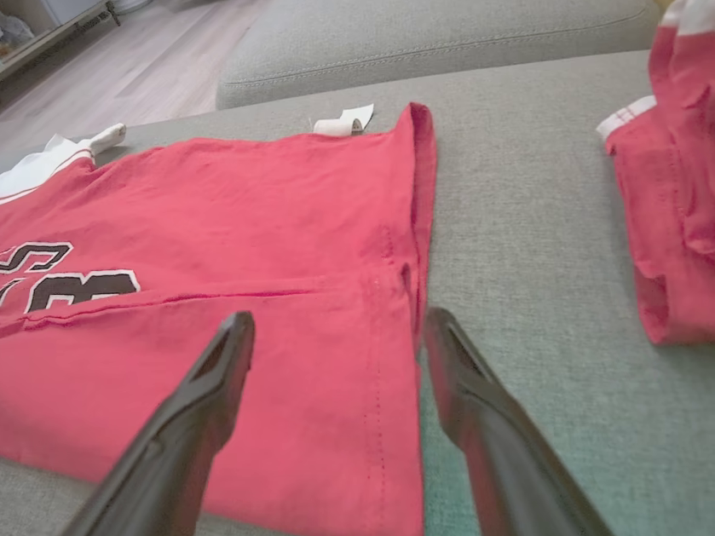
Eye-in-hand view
Input: I'm trying to figure out how much farther back the spot at pixel (76, 6) is than the spot at pixel (406, 173). Any idea?
Output: Looks like 2029 mm.
Input: which is nearer, the spot at pixel (410, 120) or the spot at pixel (670, 390)
Output: The spot at pixel (670, 390), I think.
Input: The spot at pixel (307, 530): more than 70 mm from the lens or not? True or false?
Output: True.
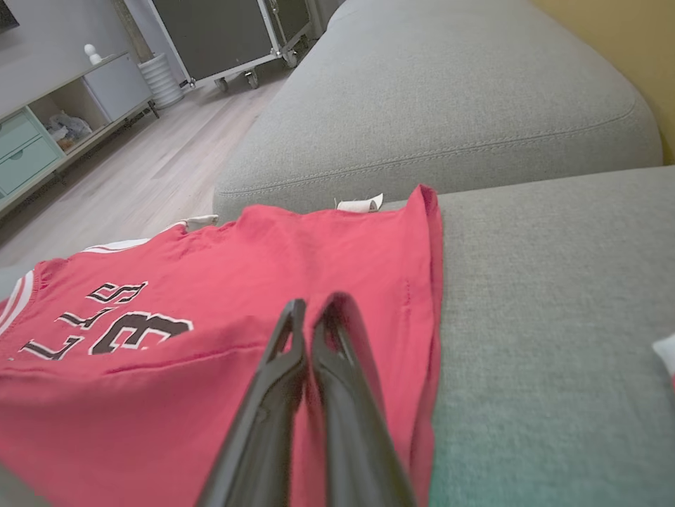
Input: I'm trying to figure out how much farther back the spot at pixel (164, 319) is than the spot at pixel (123, 487). Any idea?
Output: Looks like 81 mm.
Input: which is nearer, the spot at pixel (148, 58) or the spot at pixel (124, 419)
Output: The spot at pixel (124, 419), I think.
Input: The spot at pixel (358, 99): more than 1000 mm from the lens or not? True or false?
Output: False.
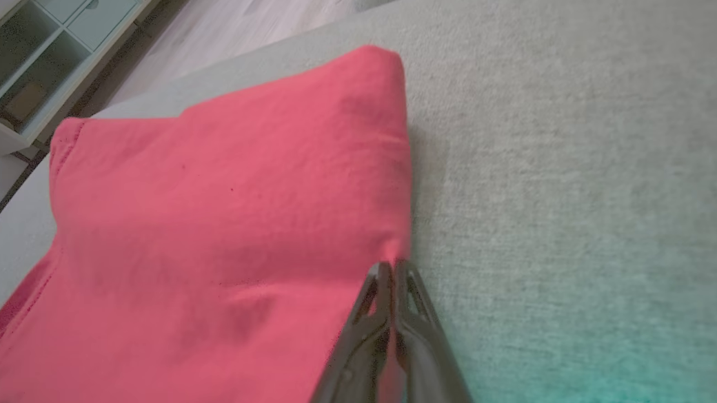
Input: which is nearer, the spot at pixel (181, 273) or the spot at pixel (398, 271)
Output: The spot at pixel (398, 271), I think.
Input: The spot at pixel (73, 364): more than 60 mm from the lens or not? True or false?
Output: True.
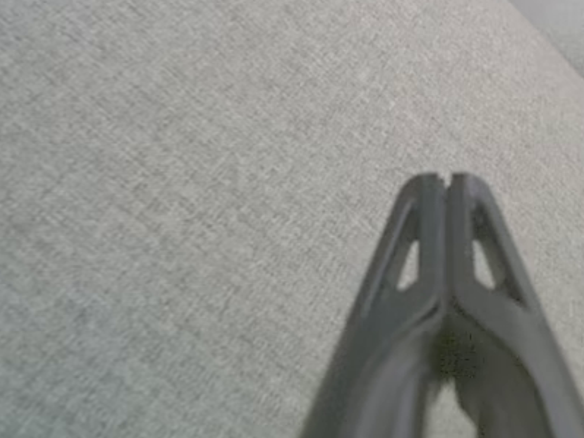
Input: which is nearer, the spot at pixel (267, 120) or the spot at pixel (2, 347)
Output: The spot at pixel (2, 347), I think.
Input: The spot at pixel (135, 18): more than 100 mm from the lens or not? True or false?
Output: True.
